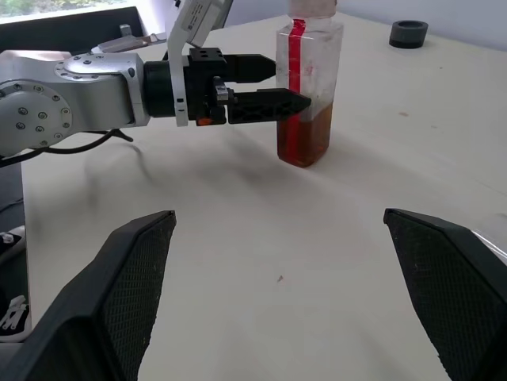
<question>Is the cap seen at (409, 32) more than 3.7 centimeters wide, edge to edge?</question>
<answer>yes</answer>
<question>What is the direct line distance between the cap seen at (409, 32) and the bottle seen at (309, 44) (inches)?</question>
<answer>17.0 inches</answer>
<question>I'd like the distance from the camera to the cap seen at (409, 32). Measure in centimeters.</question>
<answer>57.2 centimeters</answer>
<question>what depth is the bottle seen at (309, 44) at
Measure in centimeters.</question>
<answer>26.2 centimeters</answer>
